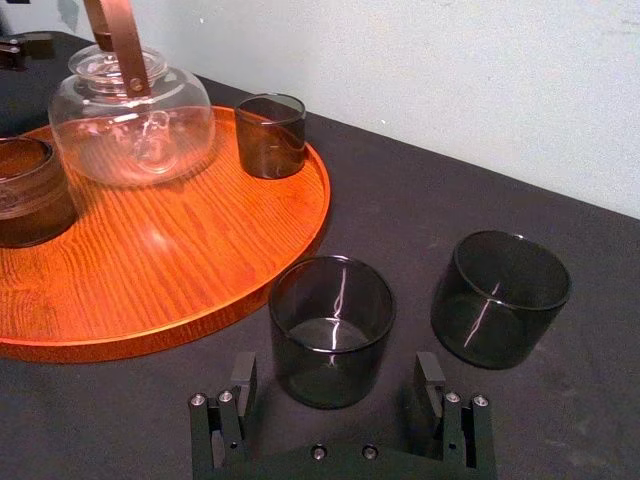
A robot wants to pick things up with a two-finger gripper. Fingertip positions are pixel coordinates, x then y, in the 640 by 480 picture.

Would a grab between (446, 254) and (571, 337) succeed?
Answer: Yes

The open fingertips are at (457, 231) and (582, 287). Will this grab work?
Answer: No

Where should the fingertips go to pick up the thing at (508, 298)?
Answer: [[430, 267], [568, 334]]

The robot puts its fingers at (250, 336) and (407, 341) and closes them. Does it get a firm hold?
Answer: Yes

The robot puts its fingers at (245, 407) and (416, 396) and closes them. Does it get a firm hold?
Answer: No

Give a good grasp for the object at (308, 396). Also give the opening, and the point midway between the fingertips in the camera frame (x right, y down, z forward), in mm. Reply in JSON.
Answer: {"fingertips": [[251, 323], [407, 340]], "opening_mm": 88, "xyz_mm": [4, 48, 222]}

